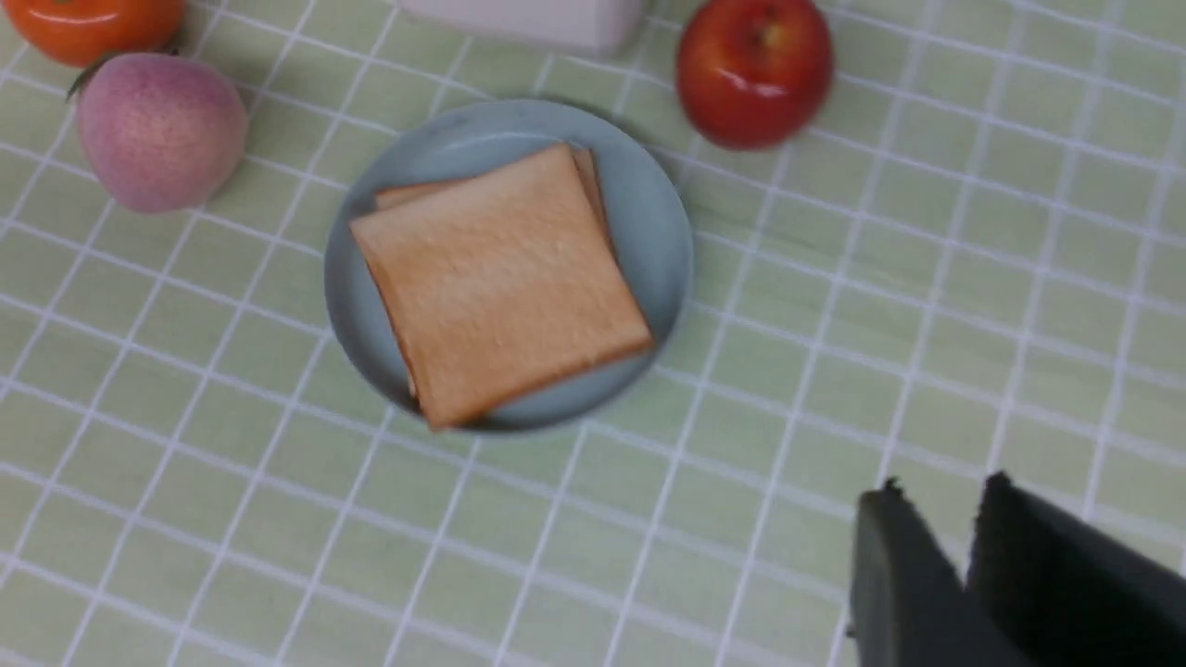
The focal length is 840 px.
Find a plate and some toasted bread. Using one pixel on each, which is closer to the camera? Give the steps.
Plate: at (487, 132), depth ≈ 45.5 cm
Toasted bread: at (504, 290), depth ≈ 40.3 cm
Depths: 40.3 < 45.5
Closer: toasted bread
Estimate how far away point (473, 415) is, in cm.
39.5
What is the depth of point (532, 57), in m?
0.48
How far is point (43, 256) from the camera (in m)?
0.46
